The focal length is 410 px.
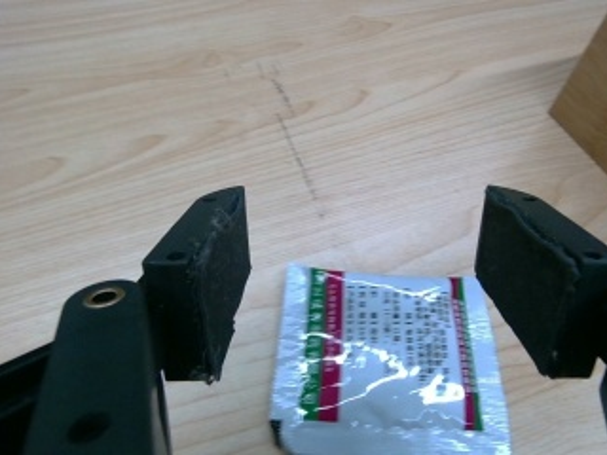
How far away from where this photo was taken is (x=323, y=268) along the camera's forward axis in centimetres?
17.6

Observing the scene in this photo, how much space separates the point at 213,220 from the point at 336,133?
14.6 centimetres

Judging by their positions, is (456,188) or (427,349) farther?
(456,188)

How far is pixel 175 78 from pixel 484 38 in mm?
203

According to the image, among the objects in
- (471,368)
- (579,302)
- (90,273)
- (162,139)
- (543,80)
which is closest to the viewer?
(579,302)

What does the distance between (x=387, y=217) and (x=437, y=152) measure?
0.169 ft

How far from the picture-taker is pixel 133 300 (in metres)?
0.073

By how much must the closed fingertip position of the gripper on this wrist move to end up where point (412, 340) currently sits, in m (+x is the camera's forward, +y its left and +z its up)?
(0.041, -0.022, -0.040)

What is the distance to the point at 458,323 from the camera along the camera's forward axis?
0.508 ft

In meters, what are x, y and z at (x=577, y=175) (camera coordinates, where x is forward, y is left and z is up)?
(0.200, -0.141, 0.027)

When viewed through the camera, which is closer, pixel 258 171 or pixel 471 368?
pixel 471 368

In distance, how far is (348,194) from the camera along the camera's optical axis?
198mm

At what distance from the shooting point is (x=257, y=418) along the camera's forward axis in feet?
0.472

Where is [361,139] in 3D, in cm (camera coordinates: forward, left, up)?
(21.8, -3.1, 4.7)

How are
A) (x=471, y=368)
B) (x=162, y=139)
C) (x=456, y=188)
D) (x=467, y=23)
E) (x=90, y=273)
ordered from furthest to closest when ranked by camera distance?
1. (x=467, y=23)
2. (x=162, y=139)
3. (x=456, y=188)
4. (x=90, y=273)
5. (x=471, y=368)

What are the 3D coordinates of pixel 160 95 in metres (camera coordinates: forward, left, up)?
(0.240, 0.080, 0.075)

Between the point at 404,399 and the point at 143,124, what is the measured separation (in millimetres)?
188

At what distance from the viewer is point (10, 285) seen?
17.5 cm

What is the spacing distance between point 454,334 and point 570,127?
14.6 centimetres

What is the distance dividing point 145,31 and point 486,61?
22.2cm

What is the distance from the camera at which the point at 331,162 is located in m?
0.209

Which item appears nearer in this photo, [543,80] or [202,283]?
[202,283]

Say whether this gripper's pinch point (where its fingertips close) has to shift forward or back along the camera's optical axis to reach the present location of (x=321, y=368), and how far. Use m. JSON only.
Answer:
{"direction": "forward", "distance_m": 0.036}

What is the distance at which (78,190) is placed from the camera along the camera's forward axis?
0.664ft

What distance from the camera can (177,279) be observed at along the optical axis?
0.075 metres

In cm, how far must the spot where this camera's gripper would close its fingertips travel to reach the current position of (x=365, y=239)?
7.3

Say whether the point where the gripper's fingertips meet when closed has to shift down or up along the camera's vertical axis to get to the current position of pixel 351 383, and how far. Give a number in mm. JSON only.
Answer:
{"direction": "down", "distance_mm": 53}
